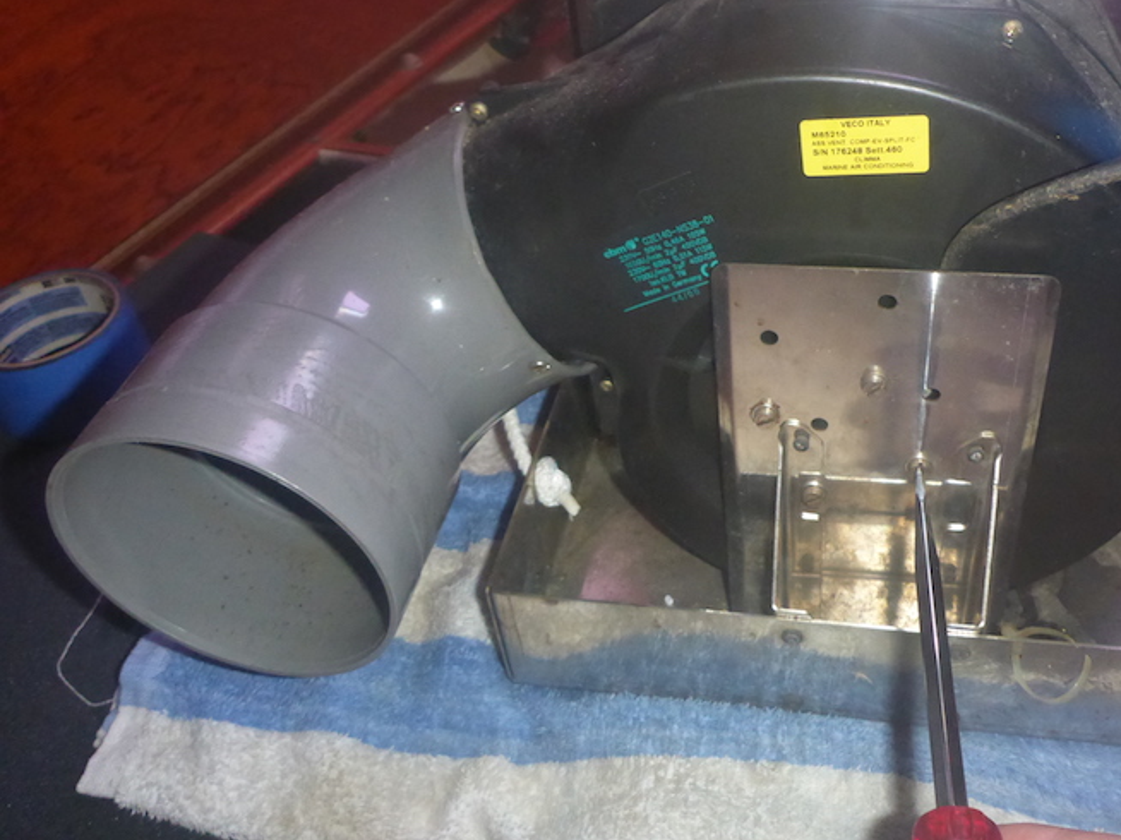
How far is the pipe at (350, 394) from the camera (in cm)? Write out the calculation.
Opposite edges: (467, 116), (82, 576)
Real size: about 21.7 cm
Apparent size = sqrt((467 - 82)^2 + (576 - 116)^2) = 600 px
Focal length: about 1110 px
Distance = focal length * real size / apparent size = 1110 * 21.7 / 600 = 40.1 cm
